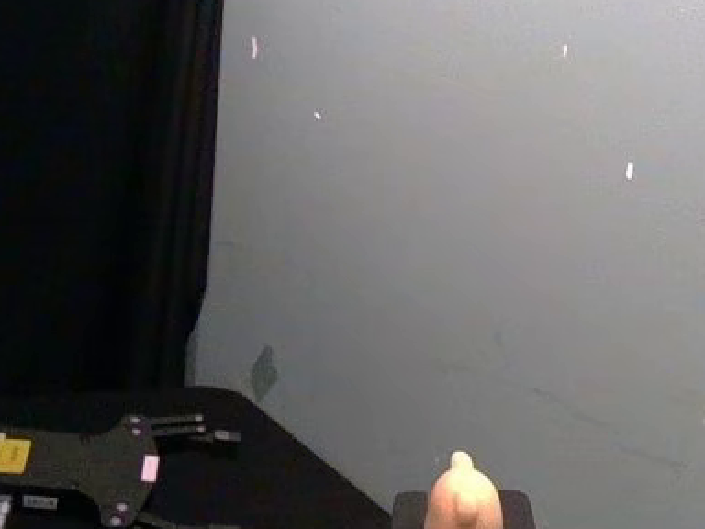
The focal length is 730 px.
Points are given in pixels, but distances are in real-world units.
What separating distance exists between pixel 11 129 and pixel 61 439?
25.48 inches

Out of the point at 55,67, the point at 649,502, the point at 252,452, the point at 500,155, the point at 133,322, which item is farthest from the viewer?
the point at 133,322

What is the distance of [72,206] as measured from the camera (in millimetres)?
1021

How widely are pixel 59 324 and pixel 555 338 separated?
0.750 m

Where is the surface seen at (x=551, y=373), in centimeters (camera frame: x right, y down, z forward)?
(15.4, 8.4, 54.3)

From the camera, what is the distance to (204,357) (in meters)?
1.076

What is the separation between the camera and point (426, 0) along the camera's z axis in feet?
2.230

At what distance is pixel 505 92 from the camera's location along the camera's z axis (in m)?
0.592

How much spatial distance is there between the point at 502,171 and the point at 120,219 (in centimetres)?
64.6

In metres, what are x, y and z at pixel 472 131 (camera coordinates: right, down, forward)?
(0.105, -0.115, 0.622)

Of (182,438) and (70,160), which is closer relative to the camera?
(182,438)

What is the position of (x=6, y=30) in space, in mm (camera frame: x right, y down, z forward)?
(-425, -289, 946)

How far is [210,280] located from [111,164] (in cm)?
20.7

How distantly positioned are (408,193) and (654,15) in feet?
0.929

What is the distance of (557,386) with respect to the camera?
21.21 inches

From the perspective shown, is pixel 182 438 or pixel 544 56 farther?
pixel 544 56

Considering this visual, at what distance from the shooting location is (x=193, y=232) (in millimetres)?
1060

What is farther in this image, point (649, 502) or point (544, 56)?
point (544, 56)

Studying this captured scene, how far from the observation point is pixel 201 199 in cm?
105.7

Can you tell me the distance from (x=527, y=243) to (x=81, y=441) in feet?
1.139

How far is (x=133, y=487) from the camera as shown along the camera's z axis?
42.7 centimetres

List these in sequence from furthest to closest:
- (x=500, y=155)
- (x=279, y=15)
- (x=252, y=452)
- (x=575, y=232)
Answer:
1. (x=279, y=15)
2. (x=252, y=452)
3. (x=500, y=155)
4. (x=575, y=232)

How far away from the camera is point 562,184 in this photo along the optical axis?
21.22 inches
